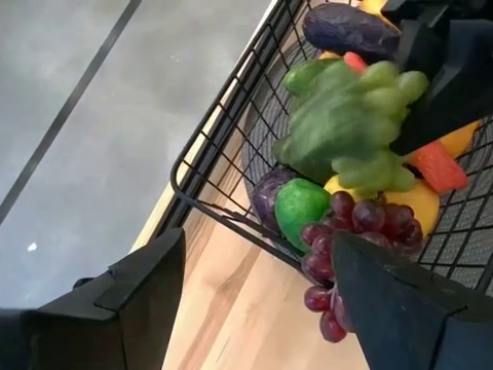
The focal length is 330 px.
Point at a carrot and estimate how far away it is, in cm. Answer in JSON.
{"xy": [444, 175], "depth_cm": 27.1}
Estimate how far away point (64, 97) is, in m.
1.745
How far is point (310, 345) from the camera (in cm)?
31.5
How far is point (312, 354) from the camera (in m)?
0.312
